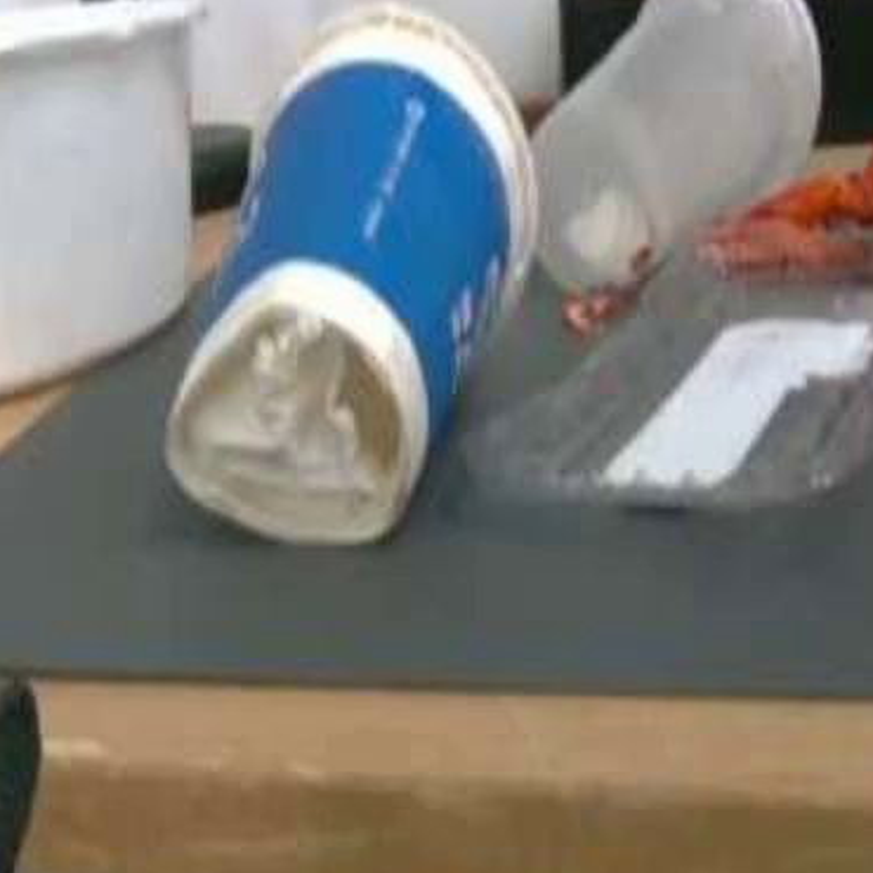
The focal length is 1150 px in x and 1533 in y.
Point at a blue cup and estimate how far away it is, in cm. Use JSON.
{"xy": [352, 303], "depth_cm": 26.7}
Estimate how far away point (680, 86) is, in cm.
46.5
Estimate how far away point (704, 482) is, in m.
0.283
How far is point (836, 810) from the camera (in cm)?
19.3
